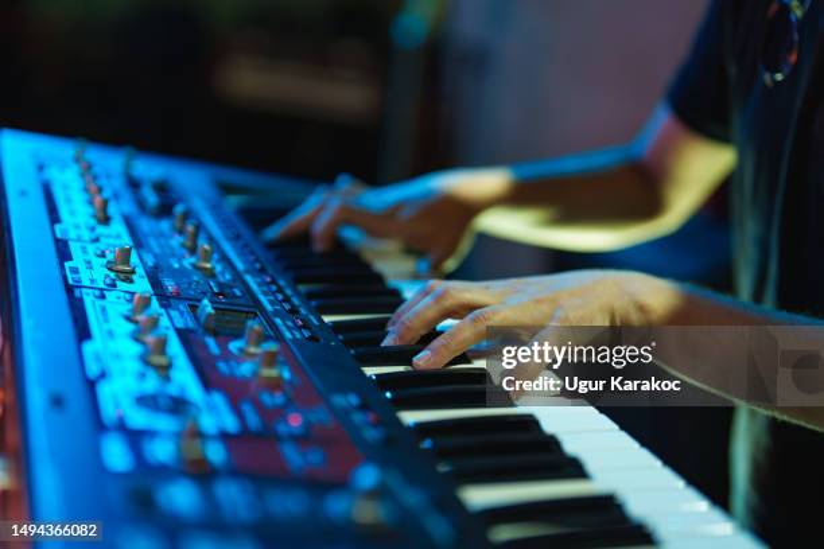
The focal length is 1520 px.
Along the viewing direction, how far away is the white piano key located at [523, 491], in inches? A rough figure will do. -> 36 inches or so.
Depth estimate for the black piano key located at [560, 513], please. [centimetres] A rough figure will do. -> The camera is 90 centimetres from the black piano key located at [560, 513].
